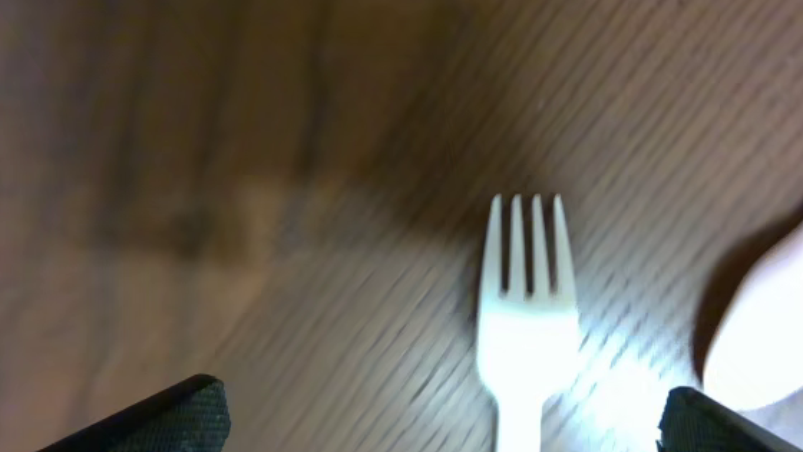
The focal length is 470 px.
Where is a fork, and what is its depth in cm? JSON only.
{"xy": [528, 336], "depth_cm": 12.4}
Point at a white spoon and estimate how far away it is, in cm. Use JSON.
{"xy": [786, 329], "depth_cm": 12.2}
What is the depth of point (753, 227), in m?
0.12
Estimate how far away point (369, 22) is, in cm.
10.7
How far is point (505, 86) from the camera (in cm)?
11.1
